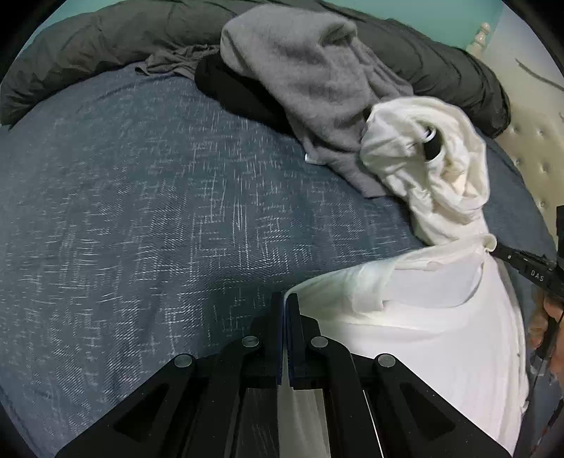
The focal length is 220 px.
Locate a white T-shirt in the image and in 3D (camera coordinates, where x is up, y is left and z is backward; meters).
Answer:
(440,317), at (-0.062, -0.129, -0.137)

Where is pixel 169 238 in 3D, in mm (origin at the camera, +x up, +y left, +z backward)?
(2, 75, -130)

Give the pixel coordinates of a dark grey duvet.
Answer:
(88, 46)

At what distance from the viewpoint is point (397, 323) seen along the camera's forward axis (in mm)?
129

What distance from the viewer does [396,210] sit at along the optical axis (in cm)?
19.0

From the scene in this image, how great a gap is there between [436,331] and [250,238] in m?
0.16

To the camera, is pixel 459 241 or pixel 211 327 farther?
pixel 459 241

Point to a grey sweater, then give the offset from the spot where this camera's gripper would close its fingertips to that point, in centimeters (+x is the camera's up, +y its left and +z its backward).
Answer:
(317, 88), offset (17.4, -3.1, -3.1)

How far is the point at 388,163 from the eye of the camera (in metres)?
0.17

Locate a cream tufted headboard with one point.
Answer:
[532,148]

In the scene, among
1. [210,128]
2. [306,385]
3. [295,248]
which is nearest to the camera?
[306,385]

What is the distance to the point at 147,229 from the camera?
128mm

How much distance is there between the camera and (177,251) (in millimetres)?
127

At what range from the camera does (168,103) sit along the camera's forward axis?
0.20 metres

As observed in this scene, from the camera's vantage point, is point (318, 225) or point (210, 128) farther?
point (210, 128)

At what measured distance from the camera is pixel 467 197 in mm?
154

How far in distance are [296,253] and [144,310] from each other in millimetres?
105

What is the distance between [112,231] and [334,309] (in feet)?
0.52

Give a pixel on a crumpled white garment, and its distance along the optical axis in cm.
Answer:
(440, 158), 13.7 cm

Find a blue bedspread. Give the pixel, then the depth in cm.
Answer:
(140, 211), 13.2 cm

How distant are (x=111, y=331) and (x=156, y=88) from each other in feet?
1.00

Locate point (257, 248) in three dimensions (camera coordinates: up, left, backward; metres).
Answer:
(-0.005, 0.017, -0.142)

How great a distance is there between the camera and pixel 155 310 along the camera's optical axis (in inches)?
4.20
